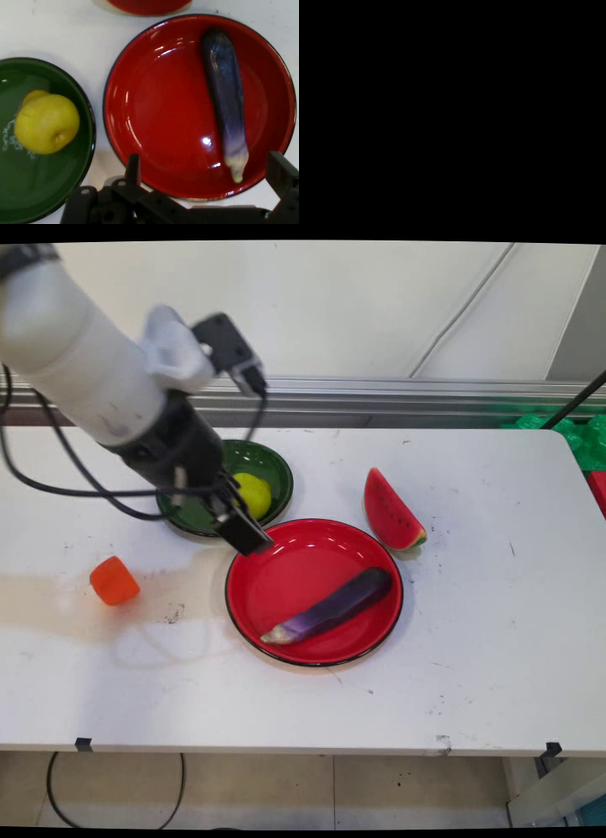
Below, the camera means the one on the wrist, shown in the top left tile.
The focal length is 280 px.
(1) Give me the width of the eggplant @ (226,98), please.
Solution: 3.9 cm
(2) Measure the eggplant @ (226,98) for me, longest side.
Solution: 19.3 cm
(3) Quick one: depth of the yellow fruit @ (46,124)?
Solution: 34.5 cm
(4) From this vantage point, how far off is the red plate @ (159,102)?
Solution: 39.6 cm
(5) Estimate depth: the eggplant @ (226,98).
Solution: 36.6 cm
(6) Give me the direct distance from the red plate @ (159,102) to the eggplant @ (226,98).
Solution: 9.1 cm
